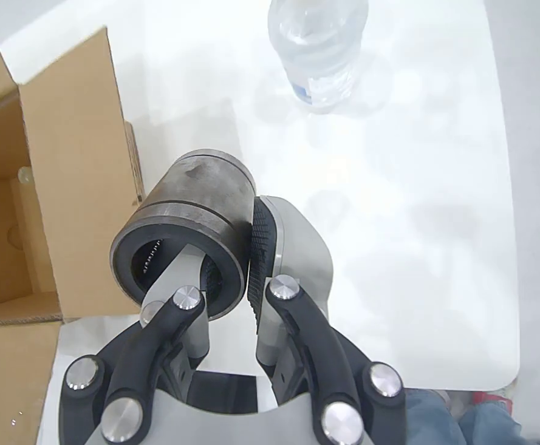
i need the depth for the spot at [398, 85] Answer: ~31.3 cm
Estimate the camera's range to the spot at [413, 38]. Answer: ~30.4 cm
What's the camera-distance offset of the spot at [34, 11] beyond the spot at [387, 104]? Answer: ~86.8 cm
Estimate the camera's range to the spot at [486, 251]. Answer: ~30.8 cm
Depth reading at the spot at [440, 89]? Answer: ~30.3 cm
